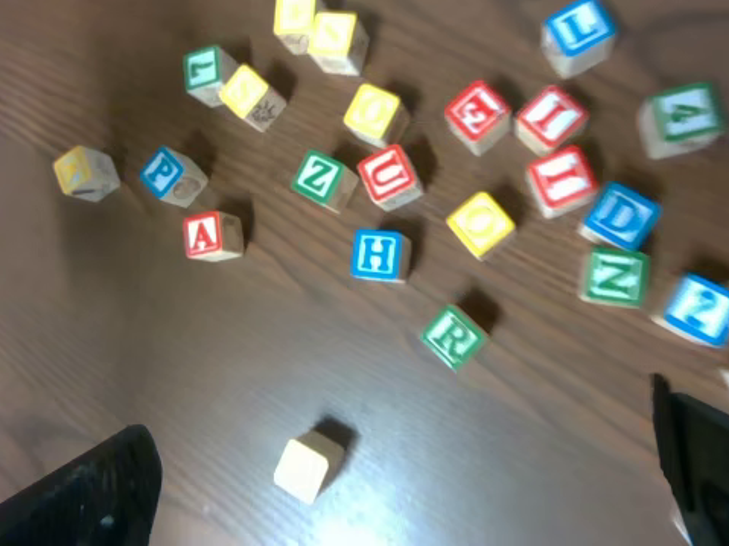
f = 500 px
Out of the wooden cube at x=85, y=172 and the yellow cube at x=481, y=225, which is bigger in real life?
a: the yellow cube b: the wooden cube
b
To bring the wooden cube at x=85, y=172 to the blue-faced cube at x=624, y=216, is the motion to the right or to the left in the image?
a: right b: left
a
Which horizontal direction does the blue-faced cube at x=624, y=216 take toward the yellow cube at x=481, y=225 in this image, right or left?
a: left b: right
a
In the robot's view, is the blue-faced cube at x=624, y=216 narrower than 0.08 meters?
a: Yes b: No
a
